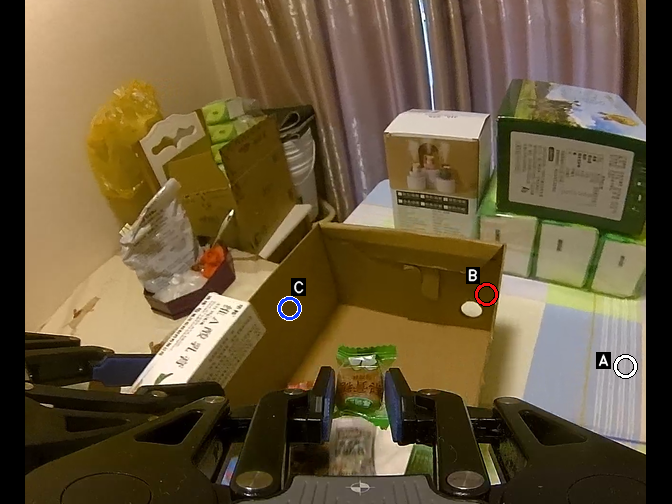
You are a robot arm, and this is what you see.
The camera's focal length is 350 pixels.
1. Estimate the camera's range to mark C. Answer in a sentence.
In camera coordinates, mark C has a depth of 38.6 centimeters.
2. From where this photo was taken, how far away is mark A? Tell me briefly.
The camera depth at mark A is 30.4 centimeters.
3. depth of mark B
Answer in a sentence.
The image puts mark B at a depth of 36.7 centimeters.
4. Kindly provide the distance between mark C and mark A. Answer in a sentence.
The segment joining mark C and mark A has a length of 40.2 centimeters.
